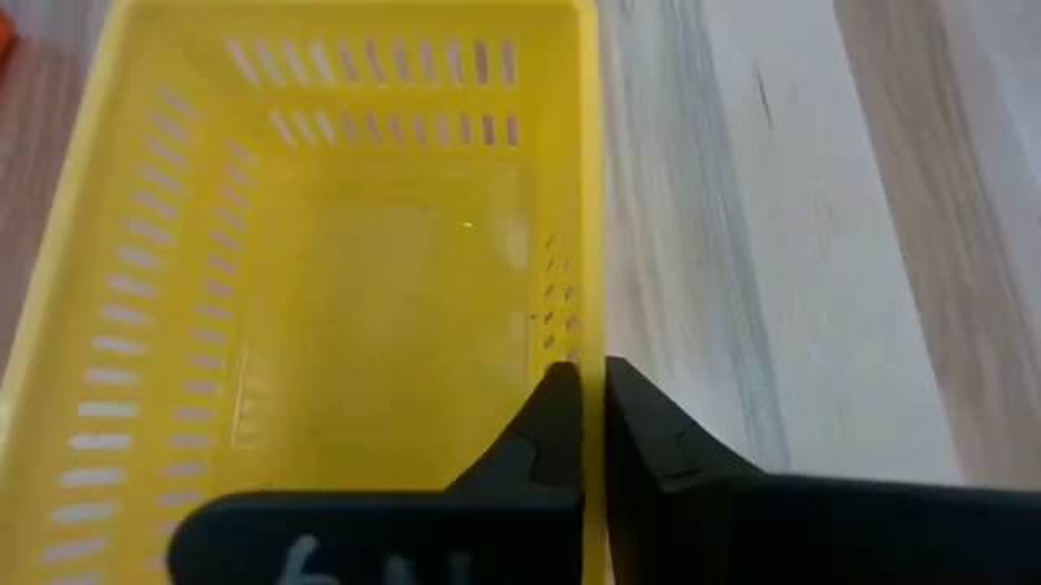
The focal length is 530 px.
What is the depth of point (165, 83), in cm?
13.9
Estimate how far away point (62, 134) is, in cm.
18.8
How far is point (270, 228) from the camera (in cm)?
17.9
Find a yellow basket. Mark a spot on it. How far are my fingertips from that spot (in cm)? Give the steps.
Where the fingertips would meet: pixel (572, 384), depth ~ 10.9 cm
Yellow basket: pixel (327, 309), depth ~ 17.1 cm
Ahead = object depth - fingertip depth = 17.1 - 10.9 = 6.2 cm
Right of the fingertips ~ -7.4 cm
Down from the fingertips ~ -1.4 cm
Distance = sqrt(ahead**2 + right**2 + down**2) = sqrt(6.2**2 + (-7.4)**2 + (-1.4)**2) = 9.8 cm
